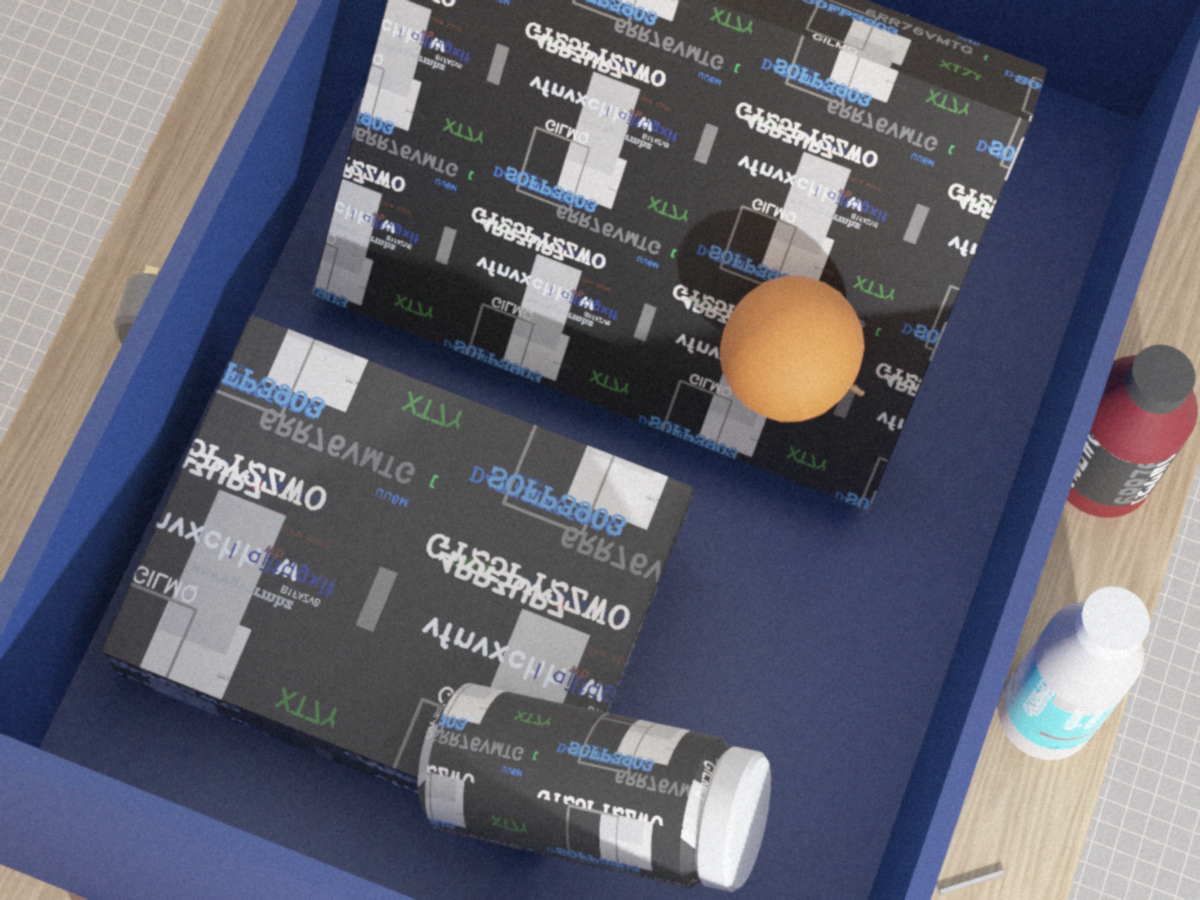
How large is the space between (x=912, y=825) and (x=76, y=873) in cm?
36.7

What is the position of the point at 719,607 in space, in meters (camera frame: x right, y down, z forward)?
(0.057, 0.076, 1.408)

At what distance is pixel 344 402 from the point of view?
4.389 ft

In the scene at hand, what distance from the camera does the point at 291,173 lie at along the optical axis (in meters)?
1.41

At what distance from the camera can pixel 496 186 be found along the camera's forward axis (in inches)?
53.72

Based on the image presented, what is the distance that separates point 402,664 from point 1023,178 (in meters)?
0.45

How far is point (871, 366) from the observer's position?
1.36m

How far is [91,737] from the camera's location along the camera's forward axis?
1350mm

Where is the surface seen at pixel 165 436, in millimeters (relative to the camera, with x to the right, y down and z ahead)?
(-201, -6, 1357)

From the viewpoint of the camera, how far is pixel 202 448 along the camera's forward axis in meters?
1.33

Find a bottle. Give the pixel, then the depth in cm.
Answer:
(1135, 431), 137.6 cm

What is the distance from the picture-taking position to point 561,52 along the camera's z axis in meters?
1.32

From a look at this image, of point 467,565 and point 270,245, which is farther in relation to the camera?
point 270,245

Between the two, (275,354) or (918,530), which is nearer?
(275,354)

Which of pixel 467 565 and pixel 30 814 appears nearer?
pixel 30 814

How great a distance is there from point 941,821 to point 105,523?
39.3cm

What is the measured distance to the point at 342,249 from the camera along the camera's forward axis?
1.41 m

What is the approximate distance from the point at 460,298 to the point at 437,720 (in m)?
0.25
